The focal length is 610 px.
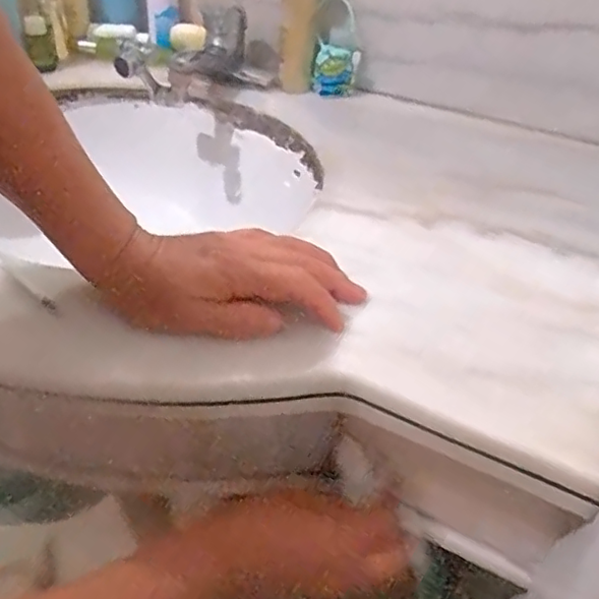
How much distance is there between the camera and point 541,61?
0.620m

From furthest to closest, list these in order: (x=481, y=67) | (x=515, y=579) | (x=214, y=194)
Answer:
(x=214, y=194) > (x=481, y=67) > (x=515, y=579)

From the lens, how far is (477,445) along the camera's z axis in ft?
1.150

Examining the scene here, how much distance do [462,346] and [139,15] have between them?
1.999ft

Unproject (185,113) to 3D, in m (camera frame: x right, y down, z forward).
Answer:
(-0.138, -0.226, 0.716)

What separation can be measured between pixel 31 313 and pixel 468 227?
341 mm

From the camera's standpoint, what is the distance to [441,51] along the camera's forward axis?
64.8cm

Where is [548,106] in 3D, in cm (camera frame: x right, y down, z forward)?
(25.5, -19.9, 63.8)

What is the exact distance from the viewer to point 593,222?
20.63 inches

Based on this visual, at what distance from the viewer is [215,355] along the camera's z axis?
367mm

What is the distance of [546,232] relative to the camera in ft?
1.660

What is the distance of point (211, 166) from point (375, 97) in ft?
0.686

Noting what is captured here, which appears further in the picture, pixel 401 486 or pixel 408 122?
pixel 408 122

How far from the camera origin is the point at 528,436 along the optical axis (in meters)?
0.345

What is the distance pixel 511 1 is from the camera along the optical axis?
23.62 inches

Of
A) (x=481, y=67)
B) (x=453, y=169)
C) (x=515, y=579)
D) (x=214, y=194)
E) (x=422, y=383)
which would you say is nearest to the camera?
(x=422, y=383)

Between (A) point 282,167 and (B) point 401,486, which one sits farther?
(A) point 282,167

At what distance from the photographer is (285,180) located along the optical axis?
0.654 m

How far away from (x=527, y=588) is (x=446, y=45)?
50.8 centimetres

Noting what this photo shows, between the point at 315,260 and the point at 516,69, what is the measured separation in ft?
1.242

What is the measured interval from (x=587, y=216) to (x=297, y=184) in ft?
0.891

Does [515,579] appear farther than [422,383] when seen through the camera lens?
Yes

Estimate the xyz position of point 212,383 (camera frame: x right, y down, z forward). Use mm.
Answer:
(-52, 50, 358)
